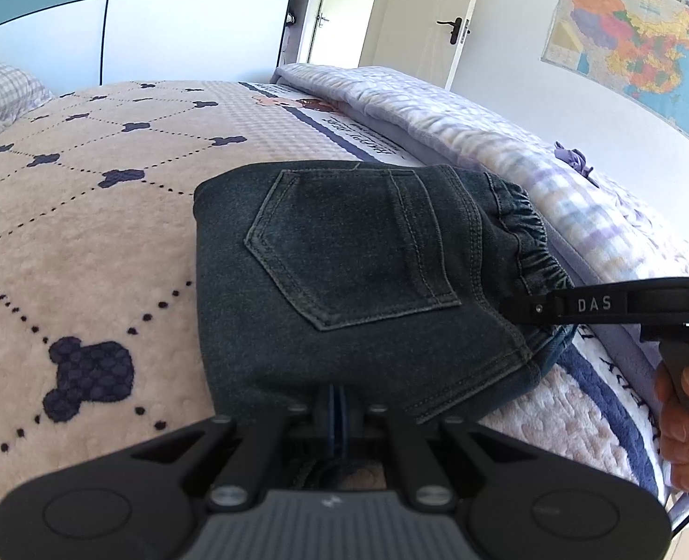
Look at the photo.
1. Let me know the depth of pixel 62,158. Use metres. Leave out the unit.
0.376
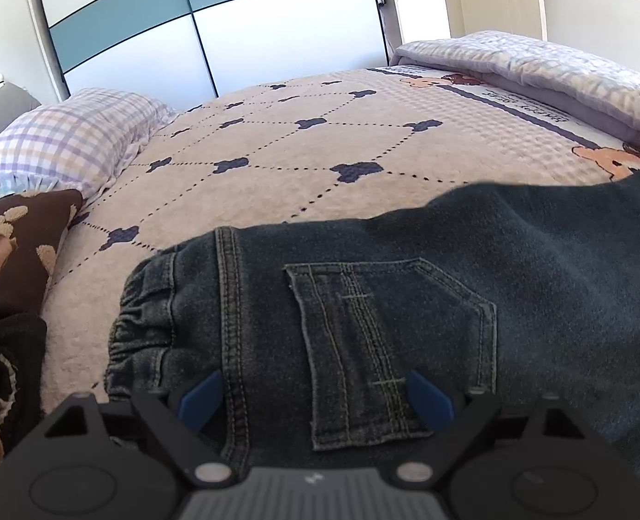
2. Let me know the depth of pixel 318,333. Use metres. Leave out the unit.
0.165
